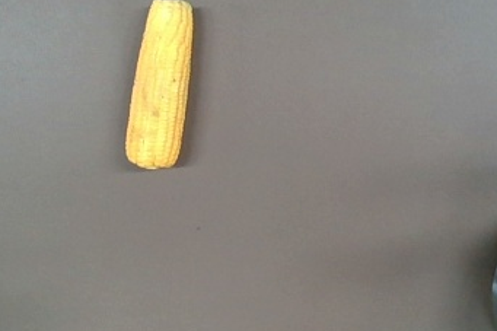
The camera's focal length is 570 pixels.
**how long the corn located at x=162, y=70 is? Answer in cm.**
It's 15.2cm long.

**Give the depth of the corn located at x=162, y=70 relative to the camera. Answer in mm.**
Somewhere near 506mm.

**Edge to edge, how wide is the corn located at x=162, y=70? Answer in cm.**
Something like 4.7cm.

